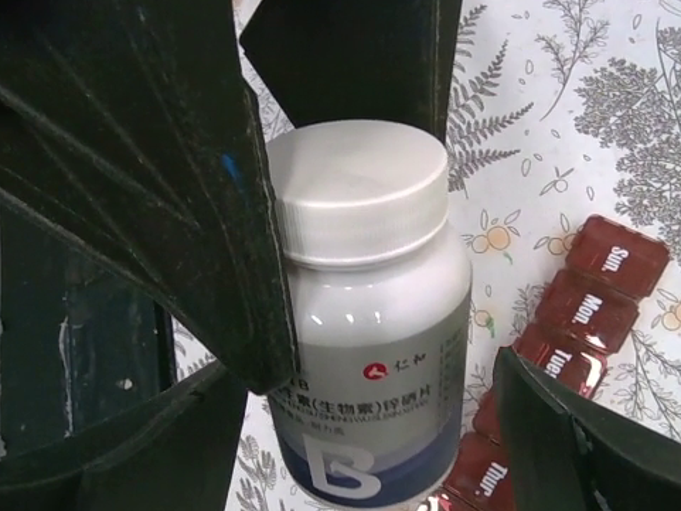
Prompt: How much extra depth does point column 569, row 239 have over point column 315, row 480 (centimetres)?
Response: Around 14.6cm.

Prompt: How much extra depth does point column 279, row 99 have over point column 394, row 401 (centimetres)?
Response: Around 4.1cm.

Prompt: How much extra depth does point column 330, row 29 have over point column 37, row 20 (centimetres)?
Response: Around 5.2cm.

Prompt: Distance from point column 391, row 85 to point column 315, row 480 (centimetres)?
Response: Around 9.2cm.

